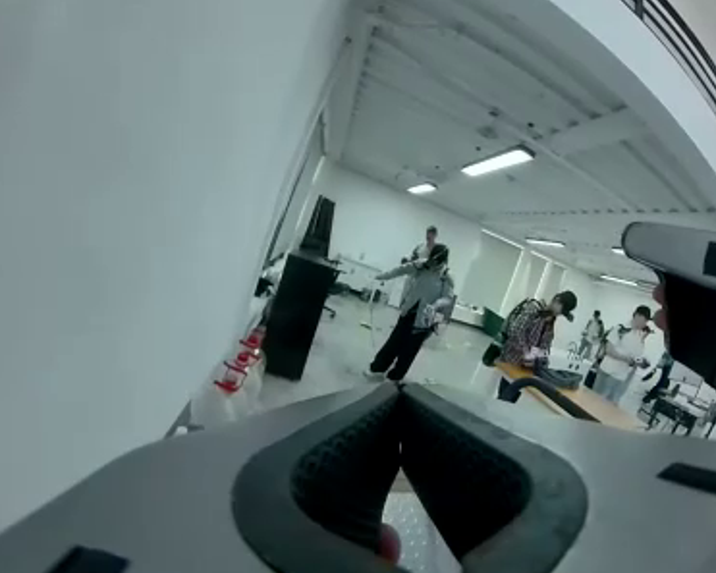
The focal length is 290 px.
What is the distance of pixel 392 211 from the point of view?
545.3cm

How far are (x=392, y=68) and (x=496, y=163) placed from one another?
4.508 ft

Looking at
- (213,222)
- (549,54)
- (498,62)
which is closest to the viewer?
(213,222)

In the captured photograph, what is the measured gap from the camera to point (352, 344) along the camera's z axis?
3746 millimetres

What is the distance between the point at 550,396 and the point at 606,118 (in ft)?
6.884

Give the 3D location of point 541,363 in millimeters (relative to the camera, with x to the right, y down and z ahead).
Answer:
(1521, 698, 2165)

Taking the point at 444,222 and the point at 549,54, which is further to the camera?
the point at 444,222

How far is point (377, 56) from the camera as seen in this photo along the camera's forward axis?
2.047 metres

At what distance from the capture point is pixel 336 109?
302.2 centimetres

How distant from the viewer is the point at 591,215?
11.212 feet

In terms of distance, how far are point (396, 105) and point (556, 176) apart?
83.33 inches

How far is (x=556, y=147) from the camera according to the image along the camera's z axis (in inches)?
81.80

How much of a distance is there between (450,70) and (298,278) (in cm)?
210.4

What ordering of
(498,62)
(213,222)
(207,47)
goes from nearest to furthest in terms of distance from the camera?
(207,47) < (213,222) < (498,62)

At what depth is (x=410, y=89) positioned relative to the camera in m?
2.412

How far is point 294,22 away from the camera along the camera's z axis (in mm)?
730

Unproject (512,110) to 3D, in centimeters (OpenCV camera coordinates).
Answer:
(134.1, -153.0, 203.6)

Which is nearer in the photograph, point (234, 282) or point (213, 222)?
point (213, 222)

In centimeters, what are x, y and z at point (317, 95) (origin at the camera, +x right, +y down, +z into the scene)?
(-29.8, -125.0, 167.6)

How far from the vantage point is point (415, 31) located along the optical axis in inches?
61.42

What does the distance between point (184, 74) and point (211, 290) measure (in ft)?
2.871

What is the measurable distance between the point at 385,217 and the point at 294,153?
3.817m

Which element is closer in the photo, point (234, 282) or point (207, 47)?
point (207, 47)
